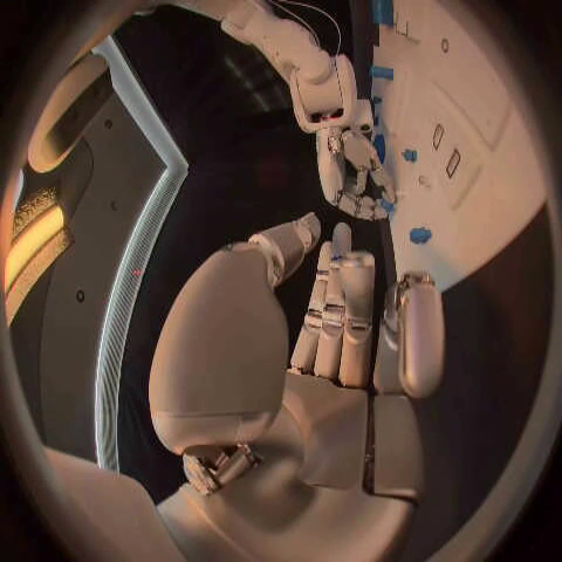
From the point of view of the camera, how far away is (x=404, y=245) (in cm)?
22.5

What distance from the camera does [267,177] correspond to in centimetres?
97.9

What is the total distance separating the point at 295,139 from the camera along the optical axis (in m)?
1.029

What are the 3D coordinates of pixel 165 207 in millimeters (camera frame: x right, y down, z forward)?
(-1155, -558, 1231)

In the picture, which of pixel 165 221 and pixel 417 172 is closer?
pixel 417 172

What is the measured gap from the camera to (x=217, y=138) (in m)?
1.274

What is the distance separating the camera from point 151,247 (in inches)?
44.70

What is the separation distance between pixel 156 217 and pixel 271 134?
1205mm

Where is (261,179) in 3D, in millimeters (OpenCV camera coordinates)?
(-155, -539, 988)

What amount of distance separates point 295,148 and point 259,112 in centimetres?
51.1

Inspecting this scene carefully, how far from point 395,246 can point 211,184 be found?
1350mm

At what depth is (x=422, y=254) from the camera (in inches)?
6.80

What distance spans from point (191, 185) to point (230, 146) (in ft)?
1.545

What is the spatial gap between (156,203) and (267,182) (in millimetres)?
1119

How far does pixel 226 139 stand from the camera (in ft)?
4.207

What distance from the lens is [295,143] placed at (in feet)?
3.333

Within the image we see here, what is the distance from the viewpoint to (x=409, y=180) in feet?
0.618

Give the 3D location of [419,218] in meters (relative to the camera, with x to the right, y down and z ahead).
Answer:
(0.193, -0.070, 0.173)

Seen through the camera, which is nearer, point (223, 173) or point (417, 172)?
point (417, 172)

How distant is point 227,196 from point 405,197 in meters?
1.095
